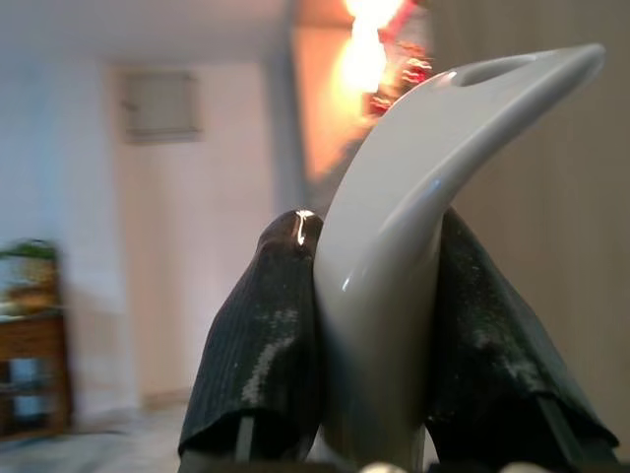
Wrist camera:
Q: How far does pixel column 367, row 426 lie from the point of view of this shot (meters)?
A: About 0.064 meters
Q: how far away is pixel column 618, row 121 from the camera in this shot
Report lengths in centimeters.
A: About 83.0 centimeters
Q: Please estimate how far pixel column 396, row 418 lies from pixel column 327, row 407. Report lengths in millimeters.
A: About 11 millimeters
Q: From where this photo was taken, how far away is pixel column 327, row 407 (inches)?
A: About 2.6 inches
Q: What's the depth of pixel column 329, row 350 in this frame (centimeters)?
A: About 6.1 centimeters
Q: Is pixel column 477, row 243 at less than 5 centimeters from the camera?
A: Nope
